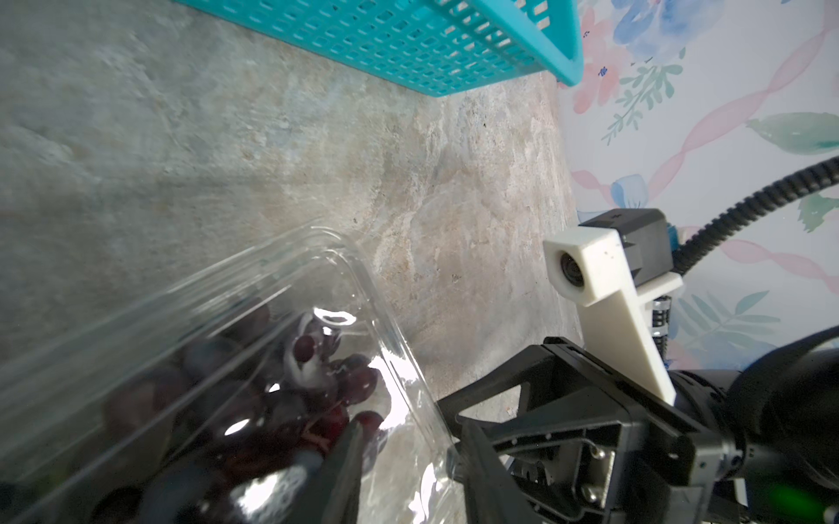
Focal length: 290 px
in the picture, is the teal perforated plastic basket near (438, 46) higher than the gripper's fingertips yes
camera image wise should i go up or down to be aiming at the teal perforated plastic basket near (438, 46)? up
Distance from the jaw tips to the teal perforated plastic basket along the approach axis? 14.0 centimeters
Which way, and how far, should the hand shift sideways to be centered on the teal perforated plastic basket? 1.4 centimeters right
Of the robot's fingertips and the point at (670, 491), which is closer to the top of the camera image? the robot's fingertips
